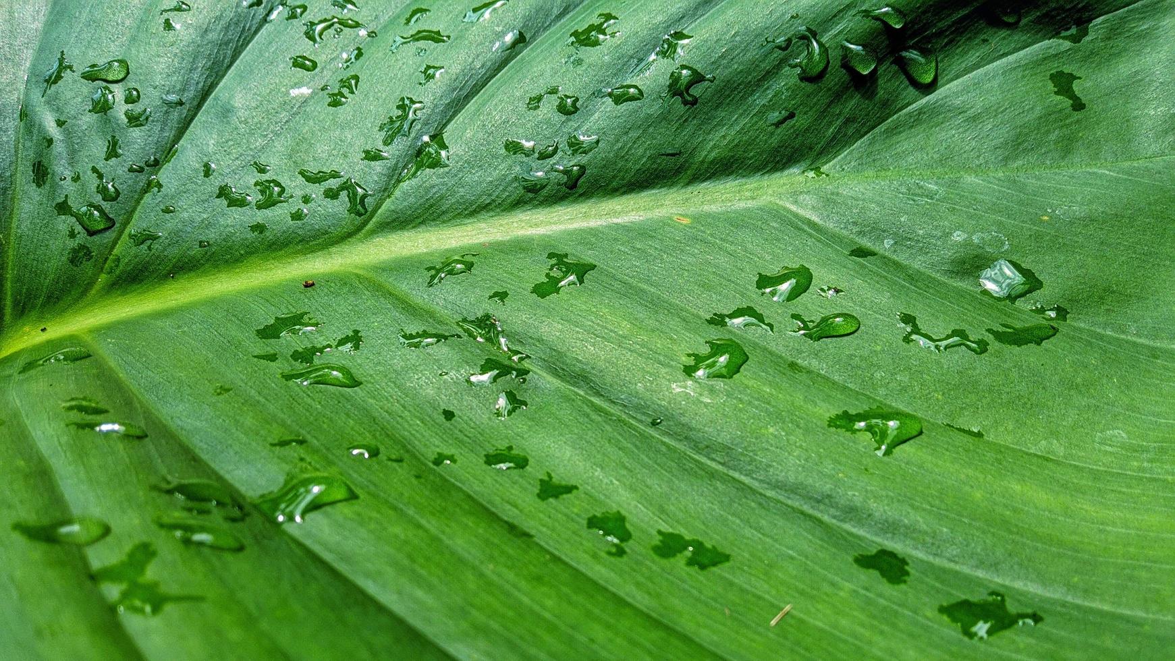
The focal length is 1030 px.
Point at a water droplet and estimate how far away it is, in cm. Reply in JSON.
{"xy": [138, 583], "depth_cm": 13.5}
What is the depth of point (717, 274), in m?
0.192
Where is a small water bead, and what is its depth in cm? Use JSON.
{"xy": [986, 616], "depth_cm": 15.0}
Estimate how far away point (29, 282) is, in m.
0.205
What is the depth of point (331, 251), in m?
0.204
